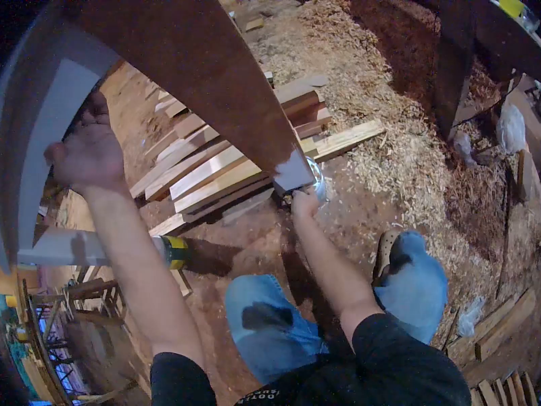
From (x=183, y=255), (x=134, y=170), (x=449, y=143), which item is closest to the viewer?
(x=449, y=143)

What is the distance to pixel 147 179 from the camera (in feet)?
3.115

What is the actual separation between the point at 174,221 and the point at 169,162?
28.6 centimetres

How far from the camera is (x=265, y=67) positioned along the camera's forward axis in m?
1.095

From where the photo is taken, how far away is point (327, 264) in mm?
413

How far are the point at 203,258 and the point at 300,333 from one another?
684 millimetres

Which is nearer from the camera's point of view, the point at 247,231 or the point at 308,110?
the point at 308,110

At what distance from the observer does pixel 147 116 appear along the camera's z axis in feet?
4.593

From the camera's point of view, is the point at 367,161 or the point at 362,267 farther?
the point at 367,161

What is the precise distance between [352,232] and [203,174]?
667 mm

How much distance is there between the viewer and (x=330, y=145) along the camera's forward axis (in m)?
0.796

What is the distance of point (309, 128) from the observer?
809 mm

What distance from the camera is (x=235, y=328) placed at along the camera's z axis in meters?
0.462

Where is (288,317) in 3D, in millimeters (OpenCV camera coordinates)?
(40, 283, 461)

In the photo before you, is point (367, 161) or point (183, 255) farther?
point (183, 255)

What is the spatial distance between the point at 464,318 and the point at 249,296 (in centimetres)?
93.1

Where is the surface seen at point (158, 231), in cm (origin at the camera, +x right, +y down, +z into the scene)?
(-60.2, 14.3, 99.7)

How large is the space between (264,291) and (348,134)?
681 millimetres

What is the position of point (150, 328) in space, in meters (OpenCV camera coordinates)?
(-0.173, 0.171, 0.216)

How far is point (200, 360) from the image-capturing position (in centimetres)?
23.3

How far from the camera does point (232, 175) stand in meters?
0.812

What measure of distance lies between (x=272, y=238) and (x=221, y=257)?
10.57 inches

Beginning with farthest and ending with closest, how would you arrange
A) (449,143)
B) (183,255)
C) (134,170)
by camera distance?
(134,170) > (183,255) > (449,143)
